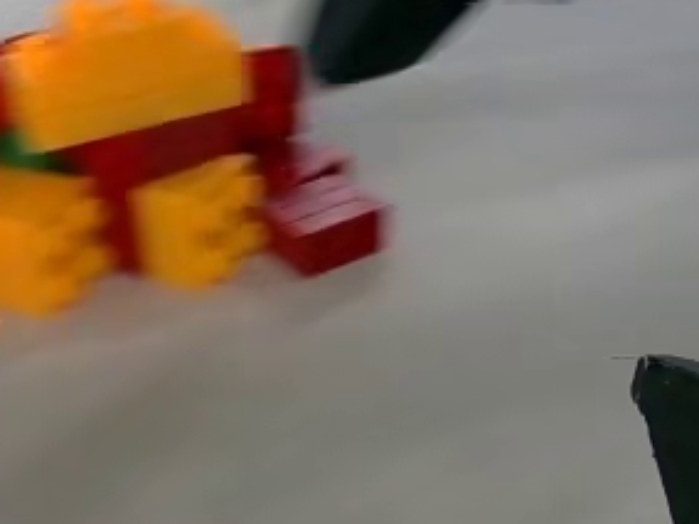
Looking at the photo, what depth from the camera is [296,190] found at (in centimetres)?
28.9

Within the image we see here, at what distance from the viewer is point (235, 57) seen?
26.4 cm

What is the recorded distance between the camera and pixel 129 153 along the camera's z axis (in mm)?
261

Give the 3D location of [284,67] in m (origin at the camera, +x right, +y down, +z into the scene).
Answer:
(-0.020, -0.059, 0.298)

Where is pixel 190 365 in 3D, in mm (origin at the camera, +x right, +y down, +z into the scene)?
(-41, 27, 248)

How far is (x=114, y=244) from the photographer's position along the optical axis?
0.274 m

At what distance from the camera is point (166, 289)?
276 millimetres

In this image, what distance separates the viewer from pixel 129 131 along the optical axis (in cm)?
25.8

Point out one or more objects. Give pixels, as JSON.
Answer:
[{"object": "green block", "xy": [25, 151]}]

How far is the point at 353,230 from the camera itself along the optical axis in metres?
0.283

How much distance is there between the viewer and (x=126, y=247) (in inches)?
10.80
